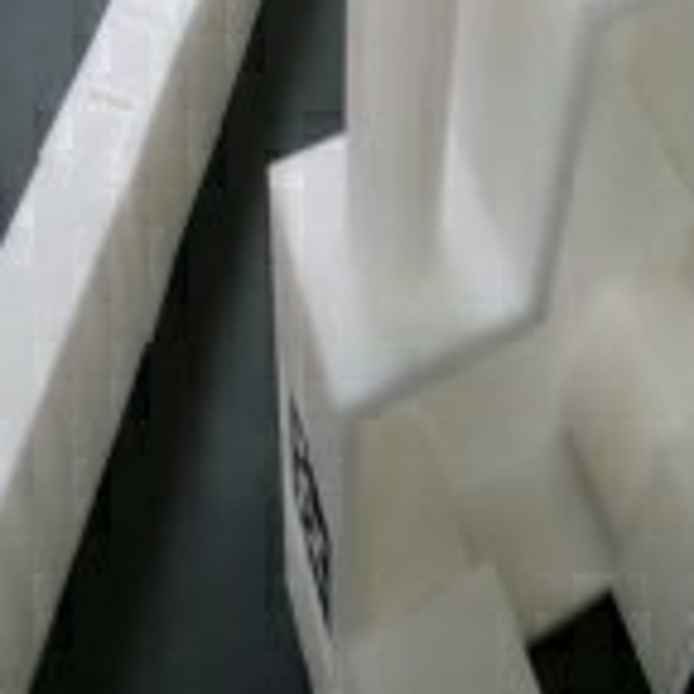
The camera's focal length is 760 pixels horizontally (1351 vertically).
How far from the surface at (x=281, y=204) is the surface at (x=161, y=79) in mm? Tell me briefly.
That's roughly 76 mm.
Which one's nearer, the surface at (x=214, y=551) or the surface at (x=219, y=267)? Tell me briefly.
The nearer one is the surface at (x=214, y=551).
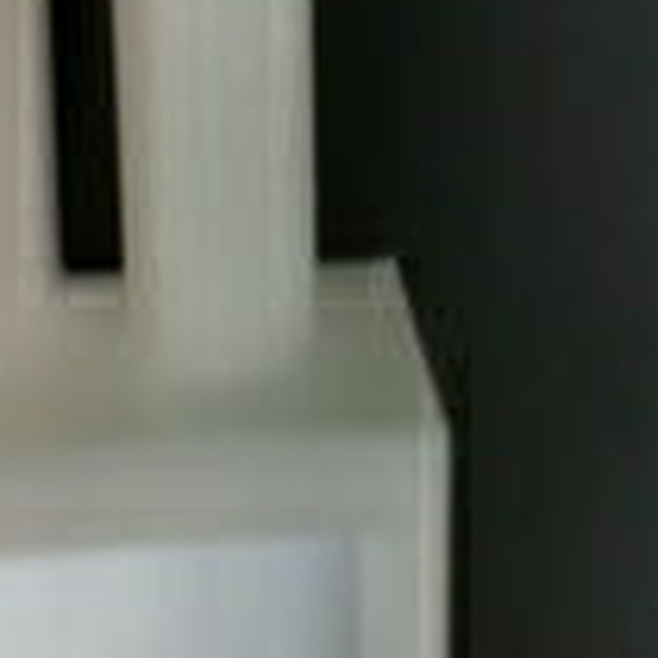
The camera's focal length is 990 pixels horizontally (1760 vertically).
How far from the surface at (x=598, y=9) is the surface at (x=416, y=297) in mm? Tell me briefly.
That's roughly 23 mm.
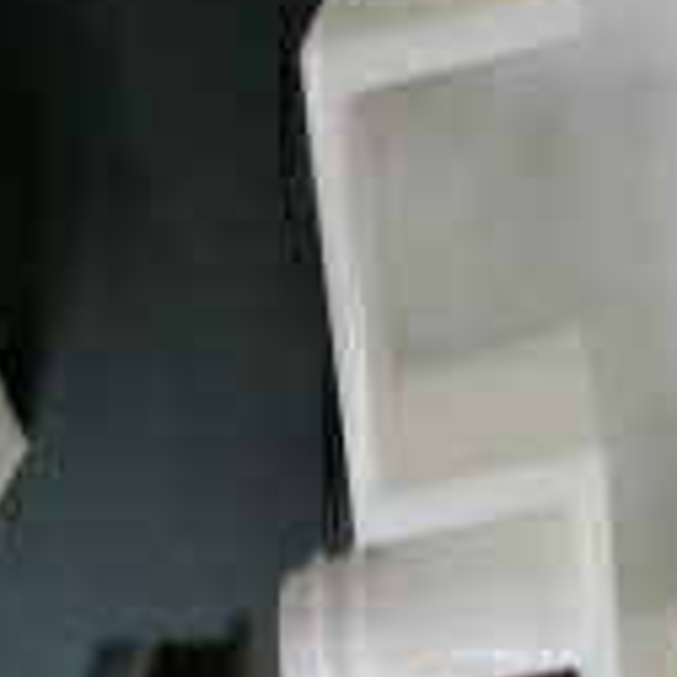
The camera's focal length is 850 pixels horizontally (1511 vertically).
How far from the surface at (x=357, y=663) is the surface at (x=120, y=115) in mm? Tell me briefly.
That's roughly 63 mm.
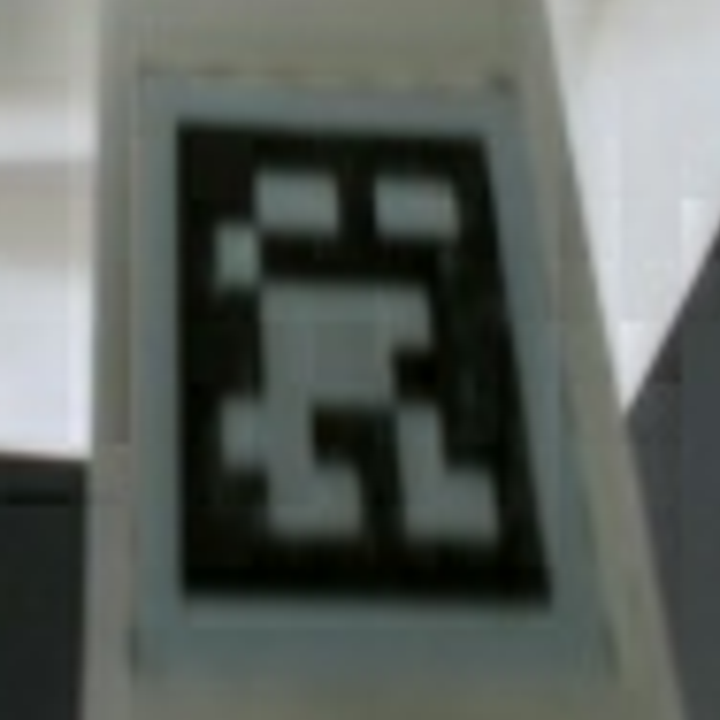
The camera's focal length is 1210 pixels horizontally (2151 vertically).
How far from the surface at (x=486, y=532) is the surface at (x=348, y=647) in mm? Tell me briefly.
That's roughly 9 mm.
